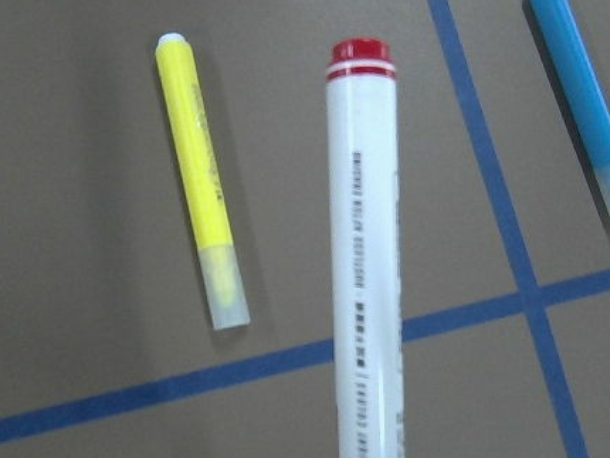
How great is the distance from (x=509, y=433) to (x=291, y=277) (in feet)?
0.392

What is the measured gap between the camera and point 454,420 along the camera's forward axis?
0.284 m

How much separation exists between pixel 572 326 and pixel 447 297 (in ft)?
0.197

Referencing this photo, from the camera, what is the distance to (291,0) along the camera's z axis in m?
0.317

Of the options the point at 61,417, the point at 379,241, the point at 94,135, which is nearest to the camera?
the point at 379,241

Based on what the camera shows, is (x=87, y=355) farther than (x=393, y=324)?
Yes

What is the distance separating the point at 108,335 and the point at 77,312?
1.6 centimetres

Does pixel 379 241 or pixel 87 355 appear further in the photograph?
pixel 87 355

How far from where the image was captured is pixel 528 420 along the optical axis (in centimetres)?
28.7

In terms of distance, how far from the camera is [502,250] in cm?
30.2

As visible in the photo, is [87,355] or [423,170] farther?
[423,170]

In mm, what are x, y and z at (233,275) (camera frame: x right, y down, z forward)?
(-30, 20, 279)

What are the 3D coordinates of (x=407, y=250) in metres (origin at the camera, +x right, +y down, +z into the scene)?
(0.047, 0.010, 0.298)

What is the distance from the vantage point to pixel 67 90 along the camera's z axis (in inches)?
11.75

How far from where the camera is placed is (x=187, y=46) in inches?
11.66

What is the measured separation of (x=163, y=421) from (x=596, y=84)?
249 mm

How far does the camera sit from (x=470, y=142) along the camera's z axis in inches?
12.24

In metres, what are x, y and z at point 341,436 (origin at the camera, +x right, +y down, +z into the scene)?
(0.008, 0.045, 0.141)

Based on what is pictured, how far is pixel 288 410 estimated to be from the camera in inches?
10.97

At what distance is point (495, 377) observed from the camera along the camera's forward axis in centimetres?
28.9

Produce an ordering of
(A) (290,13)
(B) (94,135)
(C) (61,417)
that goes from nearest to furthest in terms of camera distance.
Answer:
1. (C) (61,417)
2. (B) (94,135)
3. (A) (290,13)

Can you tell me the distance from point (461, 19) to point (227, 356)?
7.68 inches

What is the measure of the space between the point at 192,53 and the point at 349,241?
19.0cm
